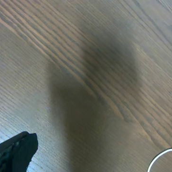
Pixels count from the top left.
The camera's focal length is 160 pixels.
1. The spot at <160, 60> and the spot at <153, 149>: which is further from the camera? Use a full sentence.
Between the spot at <160, 60> and the spot at <153, 149>, the object deeper in the scene is the spot at <160, 60>.
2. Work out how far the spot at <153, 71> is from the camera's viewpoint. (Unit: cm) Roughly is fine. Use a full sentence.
The camera sees the spot at <153, 71> at a depth of 30cm.
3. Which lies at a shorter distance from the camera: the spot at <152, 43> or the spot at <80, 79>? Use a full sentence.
Comparing how far the spot at <152, 43> and the spot at <80, 79> are from the camera, the nearer is the spot at <80, 79>.
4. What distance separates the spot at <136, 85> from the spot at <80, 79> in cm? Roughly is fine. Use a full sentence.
The real-world distance between the spot at <136, 85> and the spot at <80, 79> is approximately 11cm.
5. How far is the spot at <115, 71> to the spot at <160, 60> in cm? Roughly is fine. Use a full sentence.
Taking depth into account, the spot at <115, 71> and the spot at <160, 60> are 11cm apart.
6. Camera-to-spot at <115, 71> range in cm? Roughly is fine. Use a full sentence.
The z-distance from the camera to the spot at <115, 71> is 28cm.
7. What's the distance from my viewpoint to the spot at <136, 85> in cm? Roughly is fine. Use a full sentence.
The distance between the camera and the spot at <136, 85> comes out to 29cm.
